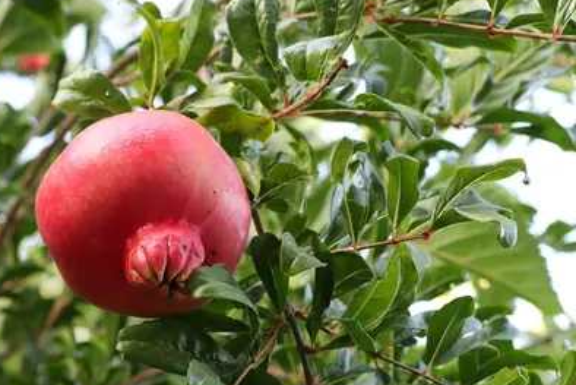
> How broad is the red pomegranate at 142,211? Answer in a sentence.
The width across the red pomegranate at 142,211 works out to 3.3 inches.
